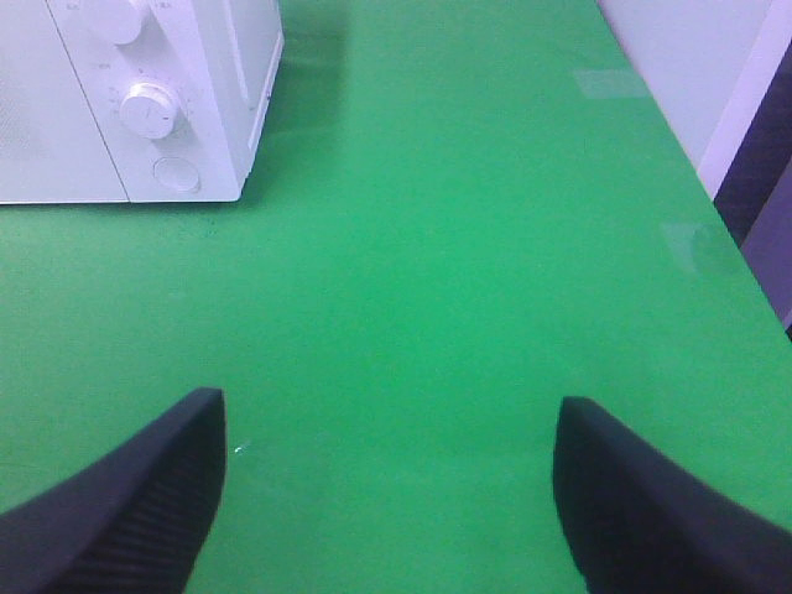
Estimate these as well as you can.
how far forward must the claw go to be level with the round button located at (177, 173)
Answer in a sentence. Measured along the approach axis, the fingertips are short of the round button located at (177, 173) by 392 millimeters.
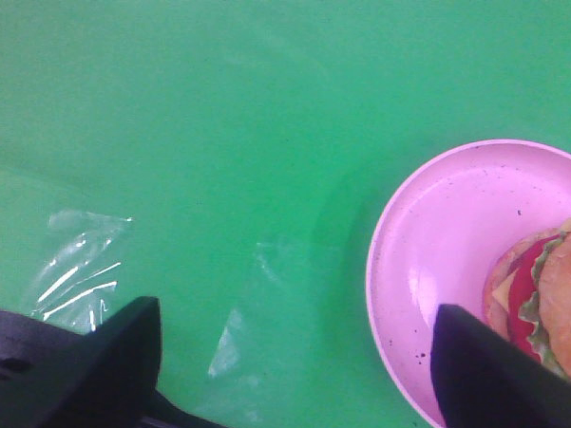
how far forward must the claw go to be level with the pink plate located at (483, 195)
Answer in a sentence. Measured along the approach axis, the fingertips are short of the pink plate by 232 millimeters.
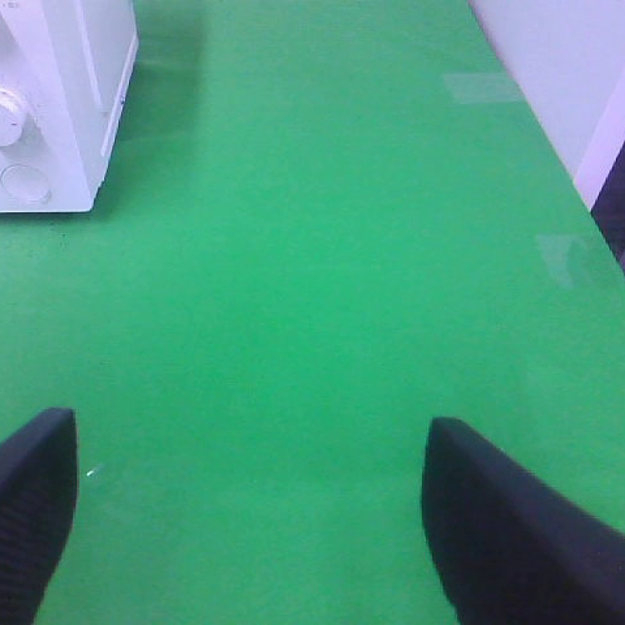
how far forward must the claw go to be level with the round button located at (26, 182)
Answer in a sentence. Measured along the approach axis, the fingertips are short of the round button located at (26, 182) by 392 millimeters.
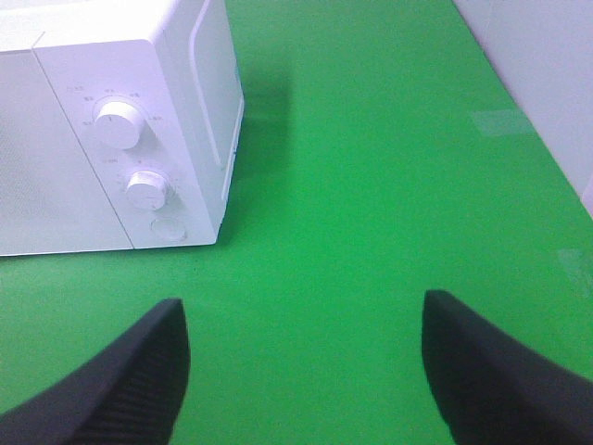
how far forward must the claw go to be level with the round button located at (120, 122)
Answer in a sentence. Measured along the approach axis, the fingertips are short of the round button located at (120, 122) by 269 millimeters.
